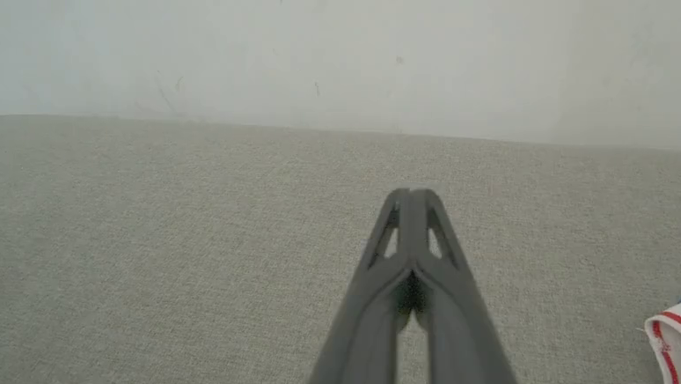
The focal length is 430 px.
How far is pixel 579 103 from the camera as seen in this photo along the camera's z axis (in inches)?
20.47

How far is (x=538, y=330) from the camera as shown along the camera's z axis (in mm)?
242

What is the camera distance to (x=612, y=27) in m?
0.453

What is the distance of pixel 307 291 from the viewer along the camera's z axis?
28.9 cm

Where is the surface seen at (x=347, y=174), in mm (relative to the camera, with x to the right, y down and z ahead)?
(6, -16, 403)

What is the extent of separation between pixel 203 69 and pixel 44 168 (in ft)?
0.980

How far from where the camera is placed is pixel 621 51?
0.465m

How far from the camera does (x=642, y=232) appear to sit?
0.298 m

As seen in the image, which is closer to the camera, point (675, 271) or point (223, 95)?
point (675, 271)

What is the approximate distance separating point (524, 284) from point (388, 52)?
397mm

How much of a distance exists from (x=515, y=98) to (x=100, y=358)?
1.655ft

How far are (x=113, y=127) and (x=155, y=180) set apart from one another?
17.0cm

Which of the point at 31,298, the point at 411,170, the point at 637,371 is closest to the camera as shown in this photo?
the point at 637,371

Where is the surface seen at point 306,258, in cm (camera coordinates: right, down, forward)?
(-2.2, 4.5, 31.4)

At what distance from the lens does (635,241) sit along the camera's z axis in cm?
29.1

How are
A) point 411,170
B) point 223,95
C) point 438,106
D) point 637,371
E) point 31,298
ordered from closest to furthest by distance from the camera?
point 637,371, point 31,298, point 411,170, point 438,106, point 223,95

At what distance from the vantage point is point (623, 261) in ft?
0.904

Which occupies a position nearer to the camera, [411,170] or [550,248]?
[550,248]

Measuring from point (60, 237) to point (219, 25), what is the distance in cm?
39.3

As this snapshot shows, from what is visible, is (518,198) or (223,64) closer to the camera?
(518,198)

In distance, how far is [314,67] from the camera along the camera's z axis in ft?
2.066

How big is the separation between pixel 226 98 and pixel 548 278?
587mm

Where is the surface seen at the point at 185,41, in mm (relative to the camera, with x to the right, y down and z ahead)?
(-234, -228, 682)
